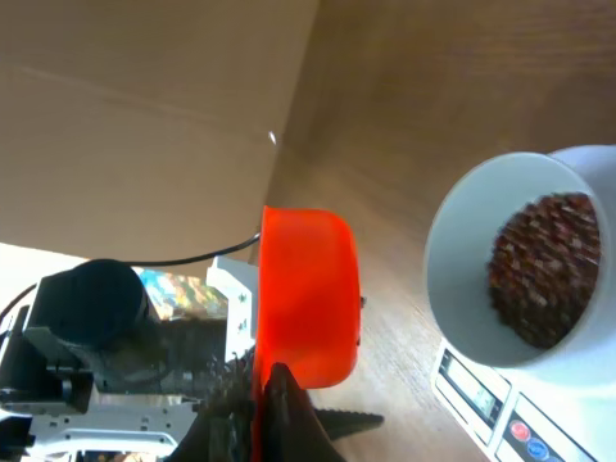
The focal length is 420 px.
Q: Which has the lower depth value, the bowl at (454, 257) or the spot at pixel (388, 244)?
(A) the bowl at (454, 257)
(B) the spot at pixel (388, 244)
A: A
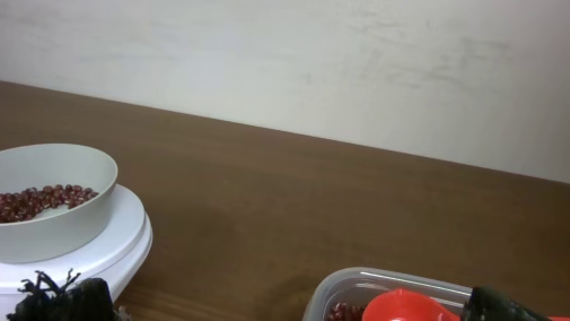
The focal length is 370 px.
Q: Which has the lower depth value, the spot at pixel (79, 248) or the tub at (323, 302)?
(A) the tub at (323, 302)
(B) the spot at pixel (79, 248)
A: A
